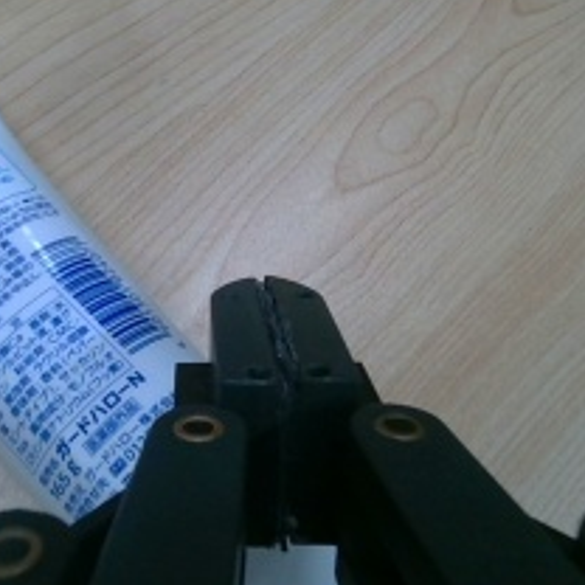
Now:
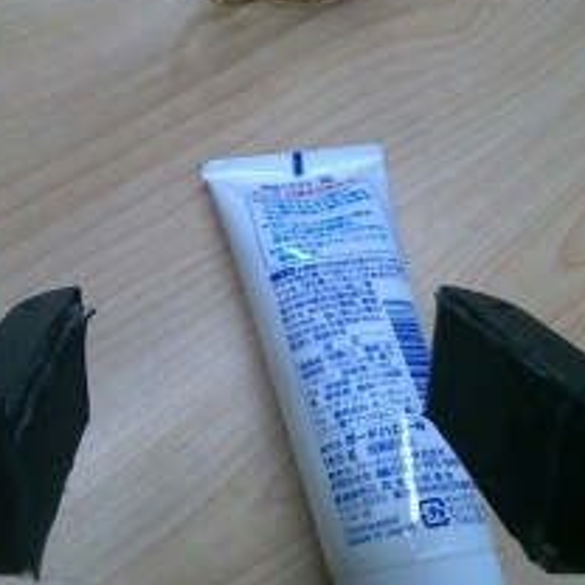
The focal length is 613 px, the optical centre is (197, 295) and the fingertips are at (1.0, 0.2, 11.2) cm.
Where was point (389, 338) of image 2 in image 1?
[56, 295]
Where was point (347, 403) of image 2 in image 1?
[38, 406]
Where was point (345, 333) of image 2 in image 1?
[0, 320]
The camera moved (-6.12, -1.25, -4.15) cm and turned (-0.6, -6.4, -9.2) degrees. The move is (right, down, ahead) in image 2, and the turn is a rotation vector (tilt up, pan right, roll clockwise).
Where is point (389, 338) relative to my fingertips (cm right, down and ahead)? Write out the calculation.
Match in image 1: (56, 295)
Lens distortion: small
Corrected for the turn = (56, 295) rotated by (0.6, 6.4, 9.2) degrees = (129, 272)
Disparity in x = 129 - 389 = -260 px
Pixels from centre = 129 - 197 = -68 px
Depth = (focal length * move right - pixels from centre * move ahead) / disparity = (613 * (-6.12) - (-68) * (-4.15)) / (-260) = (-3751.56 - 282.2) / (-260) = -4033.76 / (-260) = 15.5 cm
Right of the camera = (x - centre x) * depth / focal length = (389 - 197) * 15.5 / 613 = 4.9 cm
Down from the camera = (y - centre y) * depth / focal length = (338 - 295) * 15.5 / 613 = 1.1 cm
Offset = (right, down, depth) - fingertips = (4.9, 1.1, 15.5) - (1.0, 0.2, 11.2) = (3.9, 0.9, 4.3) cm
Would the fingertips close on that exact spot? no
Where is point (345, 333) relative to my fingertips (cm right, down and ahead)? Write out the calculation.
Match in image 1: (0, 320)
Lens distortion: small
Corrected for the turn = (0, 320) rotated by (0.6, 6.4, 9.2) degrees = (72, 287)
Disparity in x = 72 - 345 = -273 px
Pixels from centre = 72 - 197 = -125 px
Depth = (focal length * move right - pixels from centre * move ahead) / disparity = (613 * (-6.12) - (-125) * (-4.15)) / (-273) = (-3751.56 - 518.75) / (-273) = -4270.31 / (-273) = 15.6 cm
Right of the camera = (x - centre x) * depth / focal length = (345 - 197) * 15.6 / 613 = 3.8 cm
Down from the camera = (y - centre y) * depth / focal length = (333 - 295) * 15.6 / 613 = 1.0 cm
Offset = (right, down, depth) - fingertips = (3.8, 1.0, 15.6) - (1.0, 0.2, 11.2) = (2.8, 0.8, 4.4) cm
Would the fingertips close on that exact spot? no
